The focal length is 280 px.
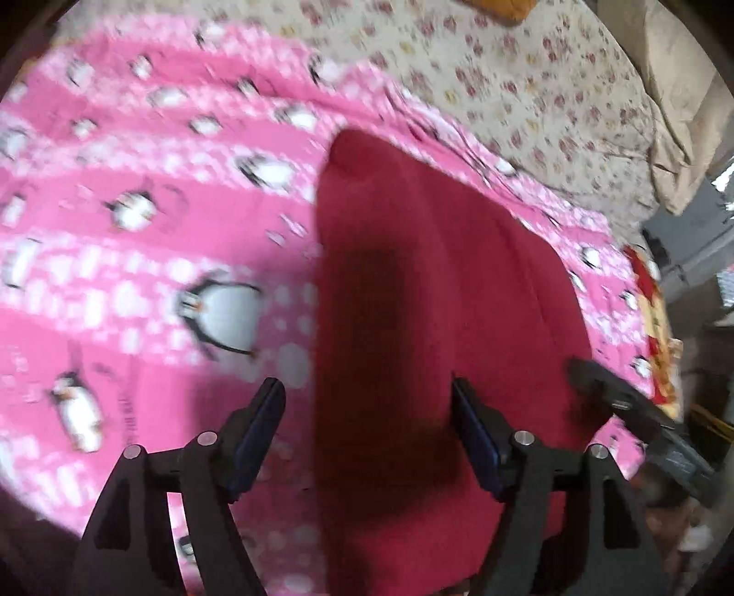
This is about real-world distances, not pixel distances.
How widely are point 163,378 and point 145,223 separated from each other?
0.108 metres

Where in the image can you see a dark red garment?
[436, 321]

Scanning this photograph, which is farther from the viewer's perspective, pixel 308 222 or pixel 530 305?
pixel 308 222

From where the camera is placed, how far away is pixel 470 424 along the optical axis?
0.296ft

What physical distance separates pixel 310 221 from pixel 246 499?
18.9 cm

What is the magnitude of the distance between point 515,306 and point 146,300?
0.218 m

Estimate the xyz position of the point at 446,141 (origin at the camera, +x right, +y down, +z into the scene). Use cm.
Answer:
(11.4, -23.9, 34.5)

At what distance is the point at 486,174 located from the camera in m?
0.387

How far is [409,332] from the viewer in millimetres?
118

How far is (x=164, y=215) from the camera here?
6.03 inches

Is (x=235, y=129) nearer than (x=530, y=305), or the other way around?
(x=530, y=305)

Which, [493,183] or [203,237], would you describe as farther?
[493,183]

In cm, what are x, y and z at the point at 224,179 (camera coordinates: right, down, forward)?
(-11.4, -10.3, 18.8)

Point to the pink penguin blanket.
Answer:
(114, 274)

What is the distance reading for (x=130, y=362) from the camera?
0.366 feet

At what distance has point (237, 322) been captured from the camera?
0.487 ft

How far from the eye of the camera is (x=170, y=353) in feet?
0.408

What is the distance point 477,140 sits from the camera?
1.149 feet

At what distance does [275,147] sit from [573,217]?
0.552 meters
